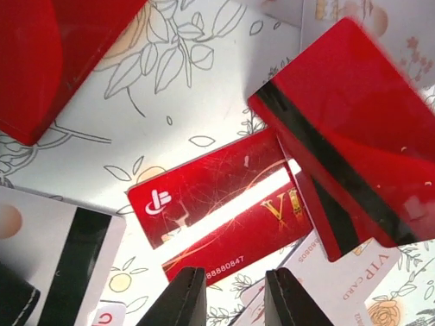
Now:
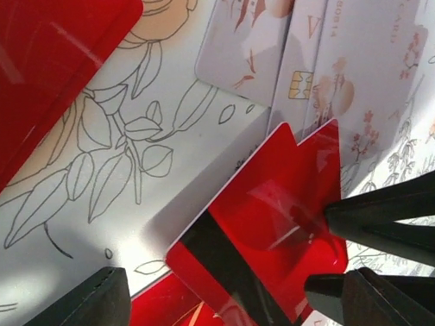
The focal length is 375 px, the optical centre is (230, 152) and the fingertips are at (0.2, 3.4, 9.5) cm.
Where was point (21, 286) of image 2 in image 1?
[114, 128]
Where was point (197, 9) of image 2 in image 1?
out of view
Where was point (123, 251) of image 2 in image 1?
[180, 121]
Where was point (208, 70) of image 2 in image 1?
out of view
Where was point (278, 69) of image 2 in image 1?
out of view
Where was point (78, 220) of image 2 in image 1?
[148, 90]
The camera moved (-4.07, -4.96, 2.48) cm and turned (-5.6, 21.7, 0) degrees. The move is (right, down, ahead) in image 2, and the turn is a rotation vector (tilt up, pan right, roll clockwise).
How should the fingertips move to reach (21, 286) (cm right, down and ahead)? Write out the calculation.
Match in image 1: (114, 128)
Lens distortion: small
Without the rotation = (114, 128) rotated by (5.6, -21.7, 0) degrees = (-76, 81)
Shift in y = 81 − 286 = -205 px
Pixels from centre = 81 − 152 = -71 px
Depth = (focal length × move down − pixels from centre × move ahead) ÷ shift = (375 × (-4.96) − (-71) × 2.48) ÷ (-205) = (-1860 − (-176.08)) ÷ (-205) = -1683.92 ÷ (-205) = 8.2 cm
Right of the camera = (x − centre x) × depth ÷ focal length = (21 − 230) × 8.2 ÷ 375 = -4.6 cm
Down from the camera = (y − centre y) × depth ÷ focal length = (286 − 152) × 8.2 ÷ 375 = 2.9 cm
From the fingertips = (right, down, depth) − fingertips = (-4.6, 2.9, 8.2) − (0.2, 3.4, 9.5) = (-4.8, -0.5, -1.3) cm
If I closed now, would that point be between the fingertips? maybe
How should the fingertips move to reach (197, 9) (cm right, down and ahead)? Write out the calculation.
Match in image 1: out of view, so can't triangulate
Estimated depth ≈ 8.8 cm
Right of the camera = (x − centre x) × depth ÷ focal length = (197 − 230) × 8.8 ÷ 375 = -0.8 cm
Down from the camera = (y − centre y) × depth ÷ focal length = (9 − 152) × 8.8 ÷ 375 = -3.4 cm
From the fingertips = (right, down, depth) − fingertips = (-0.8, -3.4, 8.8) − (0.2, 3.4, 9.5) = (-1.0, -6.8, -0.7) cm
If I closed now, would that point be between the fingertips? no
